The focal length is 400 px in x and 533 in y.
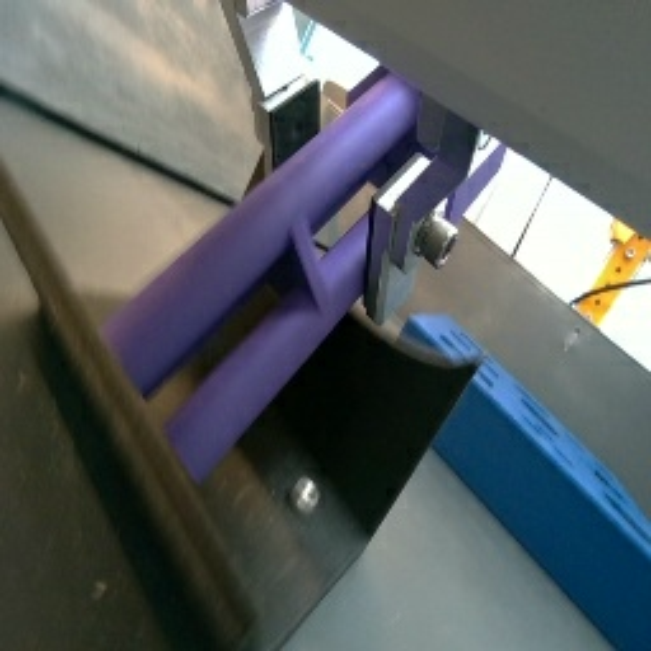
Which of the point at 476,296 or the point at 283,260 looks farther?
the point at 476,296

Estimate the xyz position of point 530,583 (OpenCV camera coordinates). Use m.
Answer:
(0.129, 0.118, 0.240)

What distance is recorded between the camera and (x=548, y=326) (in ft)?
1.689

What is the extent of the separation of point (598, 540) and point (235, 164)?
400 millimetres

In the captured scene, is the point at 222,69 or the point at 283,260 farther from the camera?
the point at 222,69

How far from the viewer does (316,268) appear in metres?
0.112

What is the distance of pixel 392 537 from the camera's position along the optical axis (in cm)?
18.1

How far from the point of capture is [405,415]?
0.150m

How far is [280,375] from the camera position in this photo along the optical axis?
4.27 inches

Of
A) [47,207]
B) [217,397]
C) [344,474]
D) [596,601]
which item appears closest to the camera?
[217,397]

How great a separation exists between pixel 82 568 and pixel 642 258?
0.650 m

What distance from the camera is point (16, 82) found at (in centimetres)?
24.8

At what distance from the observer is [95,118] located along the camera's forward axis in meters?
0.292

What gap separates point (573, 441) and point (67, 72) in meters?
0.521

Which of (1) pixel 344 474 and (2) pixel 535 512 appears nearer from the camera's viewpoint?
(1) pixel 344 474

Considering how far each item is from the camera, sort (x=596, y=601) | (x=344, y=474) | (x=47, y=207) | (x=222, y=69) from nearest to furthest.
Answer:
(x=344, y=474)
(x=47, y=207)
(x=596, y=601)
(x=222, y=69)

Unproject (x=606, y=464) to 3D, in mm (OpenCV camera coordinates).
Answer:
(343, 124, 467)

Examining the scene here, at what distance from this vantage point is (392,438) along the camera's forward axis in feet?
0.500

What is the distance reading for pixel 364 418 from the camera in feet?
0.517

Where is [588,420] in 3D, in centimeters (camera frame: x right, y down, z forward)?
(33.1, 8.8, 48.1)

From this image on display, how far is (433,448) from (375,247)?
21.5 centimetres

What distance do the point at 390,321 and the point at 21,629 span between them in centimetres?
49.0

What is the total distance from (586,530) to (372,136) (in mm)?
253
